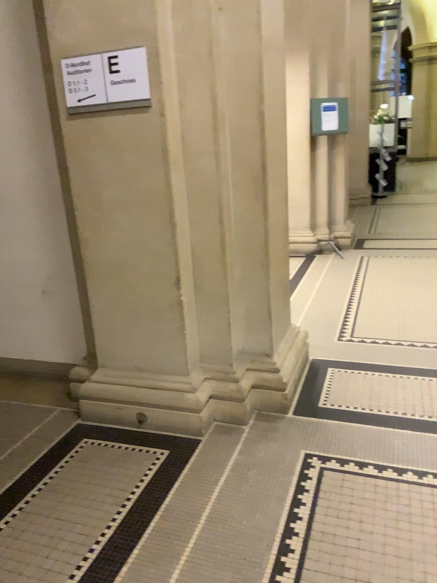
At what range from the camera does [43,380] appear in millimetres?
3160

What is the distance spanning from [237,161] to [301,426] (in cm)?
137

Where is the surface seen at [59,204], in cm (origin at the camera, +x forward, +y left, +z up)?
(281, 92, 50)

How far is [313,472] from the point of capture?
2140 mm

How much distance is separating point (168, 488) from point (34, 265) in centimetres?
165

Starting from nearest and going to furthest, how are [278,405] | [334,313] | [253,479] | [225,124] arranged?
[253,479], [225,124], [278,405], [334,313]

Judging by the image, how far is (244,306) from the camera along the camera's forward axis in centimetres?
260

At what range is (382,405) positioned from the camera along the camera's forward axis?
2.63 meters

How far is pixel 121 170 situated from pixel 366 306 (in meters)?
2.60

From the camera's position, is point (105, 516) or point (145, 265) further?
point (145, 265)

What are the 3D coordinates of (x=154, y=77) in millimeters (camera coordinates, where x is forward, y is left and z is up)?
(2089, 278, 922)

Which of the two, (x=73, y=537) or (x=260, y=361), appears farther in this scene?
(x=260, y=361)

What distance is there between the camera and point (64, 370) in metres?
3.13

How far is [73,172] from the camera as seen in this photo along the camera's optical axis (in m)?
2.34

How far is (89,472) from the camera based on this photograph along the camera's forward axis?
87.8 inches

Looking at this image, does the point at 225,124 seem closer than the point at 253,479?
No

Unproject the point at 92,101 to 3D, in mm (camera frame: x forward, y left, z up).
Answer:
(2195, 574, 863)

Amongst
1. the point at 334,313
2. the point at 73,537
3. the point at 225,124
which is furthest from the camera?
the point at 334,313

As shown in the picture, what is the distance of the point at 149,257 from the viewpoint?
93.1 inches

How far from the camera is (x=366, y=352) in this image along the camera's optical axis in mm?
3264

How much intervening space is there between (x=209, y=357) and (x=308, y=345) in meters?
1.07

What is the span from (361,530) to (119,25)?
2260mm

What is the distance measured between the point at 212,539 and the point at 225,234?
134cm
